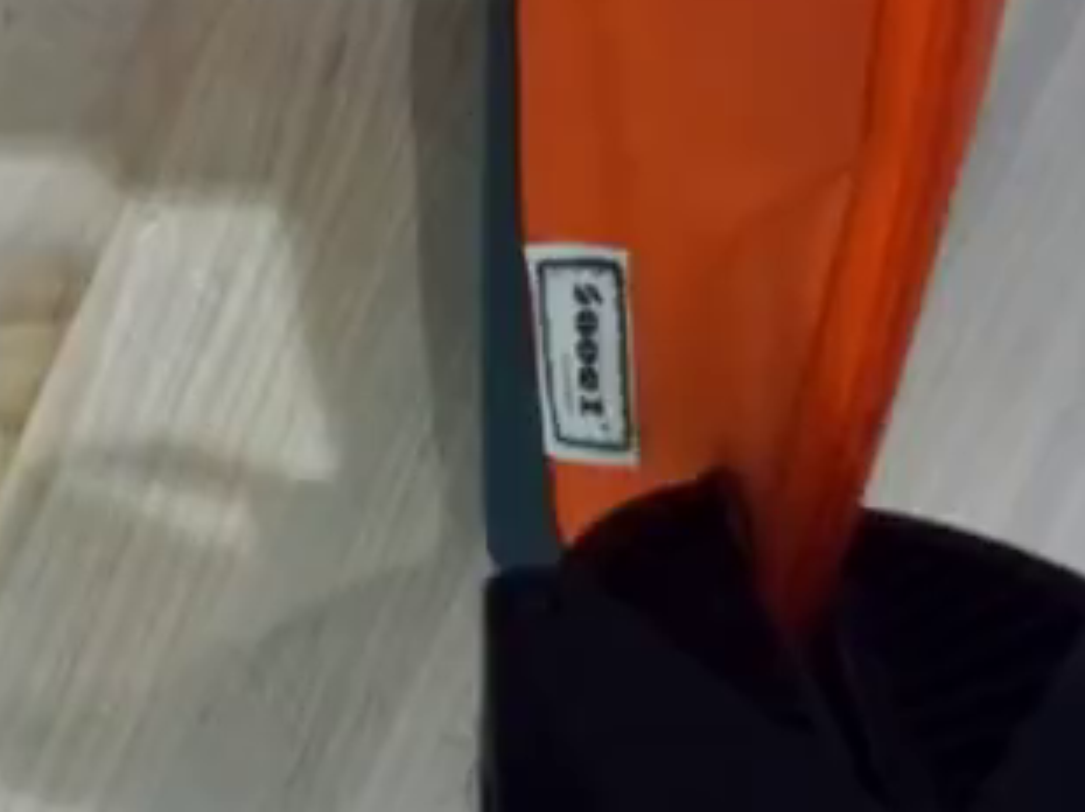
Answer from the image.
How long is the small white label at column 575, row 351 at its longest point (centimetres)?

About 3 centimetres

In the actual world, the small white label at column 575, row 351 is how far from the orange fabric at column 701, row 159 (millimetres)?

About 36 millimetres

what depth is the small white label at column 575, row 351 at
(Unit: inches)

About 8 inches

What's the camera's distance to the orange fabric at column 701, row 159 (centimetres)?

About 19 centimetres

